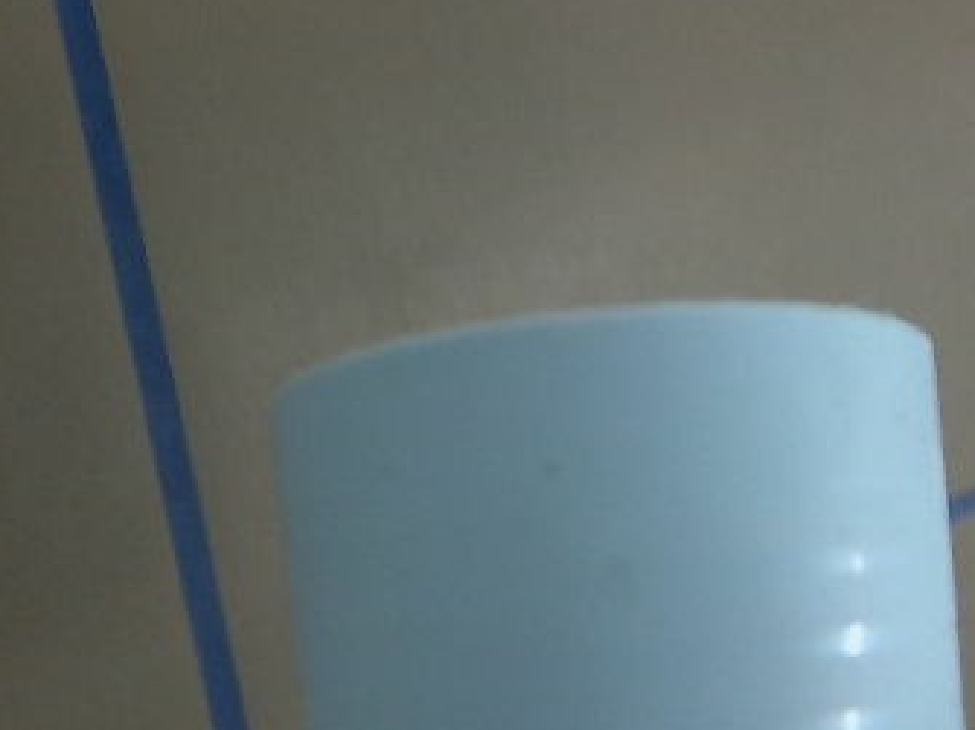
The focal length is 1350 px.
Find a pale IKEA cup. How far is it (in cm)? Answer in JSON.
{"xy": [624, 556], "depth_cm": 11.2}
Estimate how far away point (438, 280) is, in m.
0.43
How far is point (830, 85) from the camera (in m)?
0.53
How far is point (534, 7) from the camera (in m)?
0.45
